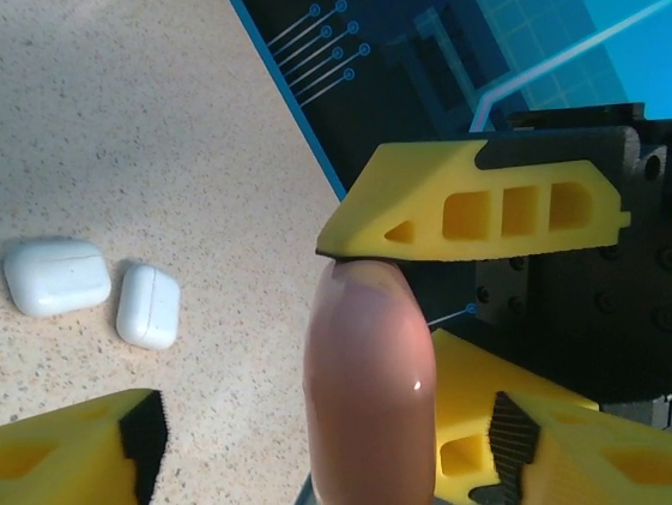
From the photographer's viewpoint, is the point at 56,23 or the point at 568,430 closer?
the point at 568,430

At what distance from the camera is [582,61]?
2.044 feet

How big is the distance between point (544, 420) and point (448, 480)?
0.153ft

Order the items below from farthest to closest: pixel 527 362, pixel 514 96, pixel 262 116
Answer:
pixel 514 96, pixel 262 116, pixel 527 362

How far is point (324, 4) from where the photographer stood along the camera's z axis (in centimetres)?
70.1

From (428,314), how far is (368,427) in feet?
2.49

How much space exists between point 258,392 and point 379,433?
353 mm

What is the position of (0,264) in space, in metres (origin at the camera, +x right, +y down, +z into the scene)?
(-0.194, 0.007, 0.262)

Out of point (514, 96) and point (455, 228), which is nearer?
point (455, 228)

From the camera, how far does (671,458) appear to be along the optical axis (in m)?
0.07

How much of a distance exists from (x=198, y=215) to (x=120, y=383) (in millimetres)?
177

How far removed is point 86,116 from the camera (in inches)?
14.13

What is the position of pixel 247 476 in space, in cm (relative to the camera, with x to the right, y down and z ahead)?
(-6.8, 17.1, 35.5)

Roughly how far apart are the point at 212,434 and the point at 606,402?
292 millimetres

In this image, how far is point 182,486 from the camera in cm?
30.6

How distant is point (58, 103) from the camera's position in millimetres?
340

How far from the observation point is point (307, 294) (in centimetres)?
53.4

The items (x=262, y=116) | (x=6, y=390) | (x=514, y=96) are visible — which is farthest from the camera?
(x=514, y=96)

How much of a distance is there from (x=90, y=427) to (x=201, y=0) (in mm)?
656

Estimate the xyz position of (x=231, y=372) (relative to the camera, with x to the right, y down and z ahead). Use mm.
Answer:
(-86, 99, 385)

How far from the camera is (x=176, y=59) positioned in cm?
49.9

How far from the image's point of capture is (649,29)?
1.938ft

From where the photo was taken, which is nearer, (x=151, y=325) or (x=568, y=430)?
(x=568, y=430)
